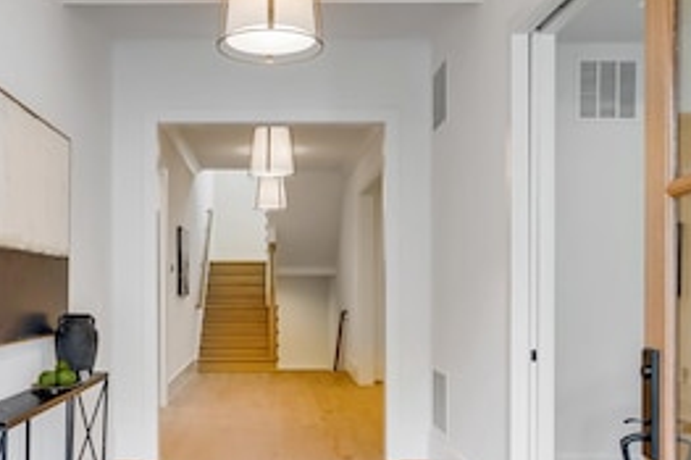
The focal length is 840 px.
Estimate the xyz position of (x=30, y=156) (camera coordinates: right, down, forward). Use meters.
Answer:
(-1.29, -0.29, 3.35)

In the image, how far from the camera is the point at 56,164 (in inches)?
148

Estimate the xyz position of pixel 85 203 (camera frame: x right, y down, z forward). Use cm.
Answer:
(-143, -14, 453)

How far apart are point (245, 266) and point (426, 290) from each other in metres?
7.75

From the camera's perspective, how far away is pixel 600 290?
4793mm

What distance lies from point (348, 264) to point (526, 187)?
764cm

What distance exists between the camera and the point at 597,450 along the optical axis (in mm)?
4733

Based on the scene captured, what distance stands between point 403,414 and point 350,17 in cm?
240

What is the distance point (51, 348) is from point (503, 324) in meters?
2.04

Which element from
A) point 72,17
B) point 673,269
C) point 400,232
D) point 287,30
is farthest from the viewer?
point 400,232

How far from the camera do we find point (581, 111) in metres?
4.83

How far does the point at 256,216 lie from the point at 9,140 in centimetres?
1002

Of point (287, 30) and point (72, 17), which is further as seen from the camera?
point (72, 17)

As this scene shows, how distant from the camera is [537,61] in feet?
12.2

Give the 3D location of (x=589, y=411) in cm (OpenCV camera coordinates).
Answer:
(134, 102, 475)

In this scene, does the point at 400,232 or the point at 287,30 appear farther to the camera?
the point at 400,232

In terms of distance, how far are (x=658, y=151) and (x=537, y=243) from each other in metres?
1.70

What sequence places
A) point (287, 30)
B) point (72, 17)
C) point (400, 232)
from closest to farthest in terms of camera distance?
point (287, 30) → point (72, 17) → point (400, 232)

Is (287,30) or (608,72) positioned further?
(608,72)

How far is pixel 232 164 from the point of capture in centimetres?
996

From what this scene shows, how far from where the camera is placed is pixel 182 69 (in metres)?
5.23

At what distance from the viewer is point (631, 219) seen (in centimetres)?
482

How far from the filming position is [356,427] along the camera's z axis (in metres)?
6.68
